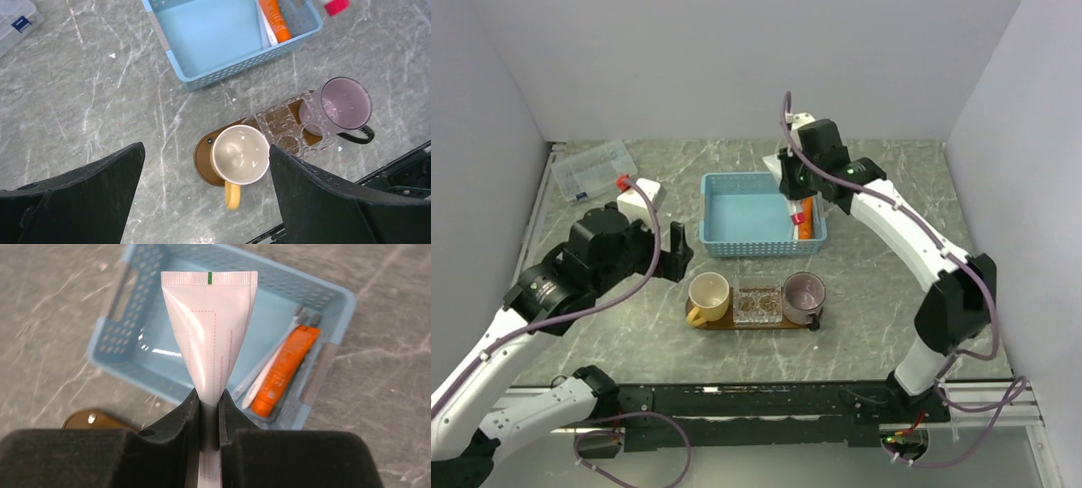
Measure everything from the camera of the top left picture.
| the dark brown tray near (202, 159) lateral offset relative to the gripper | left: 1.7 centimetres |
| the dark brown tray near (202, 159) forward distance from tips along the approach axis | 11.6 centimetres |
